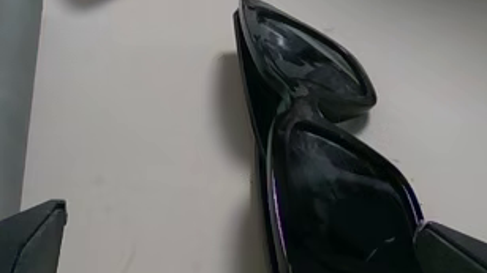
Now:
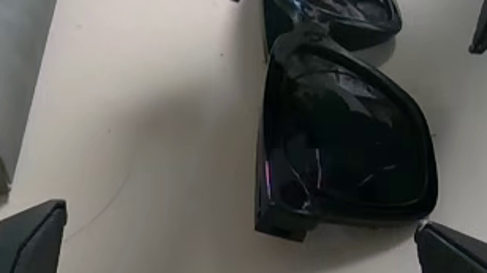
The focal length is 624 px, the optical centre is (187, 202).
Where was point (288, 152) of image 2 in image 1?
[297, 227]
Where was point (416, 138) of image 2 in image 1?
[408, 209]
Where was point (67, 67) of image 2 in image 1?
[53, 142]
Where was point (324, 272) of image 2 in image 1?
out of view
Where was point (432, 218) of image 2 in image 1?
out of view
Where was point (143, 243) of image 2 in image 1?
out of view
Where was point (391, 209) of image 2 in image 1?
out of view
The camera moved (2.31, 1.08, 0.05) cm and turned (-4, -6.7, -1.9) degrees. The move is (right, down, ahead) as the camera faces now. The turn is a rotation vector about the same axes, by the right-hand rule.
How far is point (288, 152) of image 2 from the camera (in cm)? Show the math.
Same point in image 1: (297, 227)
Lens distortion: small
Corrected for the turn = (297, 227) rotated by (4, 6.7, 1.9) degrees = (374, 188)
Shift in x = 374 − 288 = 86 px
Pixels from centre = 374 − 187 = 187 px
Depth = (focal length × move right − pixels from centre × move ahead) ÷ shift = (624 × 2.31 − 187 × 0.05) ÷ 86 = (1441.44 − 9.35) ÷ 86 = 1432.09 ÷ 86 = 16.7 cm
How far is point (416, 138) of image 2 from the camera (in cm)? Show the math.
Same point in image 1: (408, 209)
Lens distortion: small
Corrected for the turn = (408, 209) rotated by (4, 6.7, 1.9) degrees = (495, 174)
Shift in x = 495 − 416 = 79 px
Pixels from centre = 495 − 187 = 308 px
Depth = (focal length × move right − pixels from centre × move ahead) ÷ shift = (624 × 2.31 − 308 × 0.05) ÷ 79 = (1441.44 − 15.4) ÷ 79 = 1426.04 ÷ 79 = 18.1 cm
